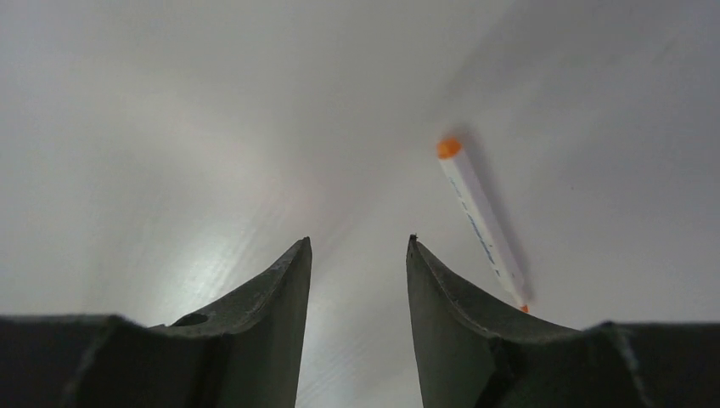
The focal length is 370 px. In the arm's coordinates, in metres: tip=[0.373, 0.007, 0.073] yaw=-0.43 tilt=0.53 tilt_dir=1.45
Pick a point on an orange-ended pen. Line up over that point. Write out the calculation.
Orange-ended pen: at (480, 217)
Where the gripper would land: (379, 192)
Offset right in the image: about 0.056 m
Offset up in the image: about -0.009 m
Image right, in the arm's axes = (cos(yaw), sin(yaw)) = (cos(-0.43), sin(-0.43)) = (0.909, -0.417)
Image up, in the arm's axes = (-sin(yaw), cos(yaw)) = (0.417, 0.909)
Move = offset right * image right + offset up * image up = 0.056 * (0.909, -0.417) + (-0.009) * (0.417, 0.909) = (0.047, -0.032) m
Goal = tip + move = (0.373, 0.007) + (0.047, -0.032) = (0.420, -0.025) m
Length of the move = sqrt(0.047^2 + (-0.032)^2) = 0.057 m
Lined up before the move (within 0.02 m)? 0.057 >= 0.02, so no
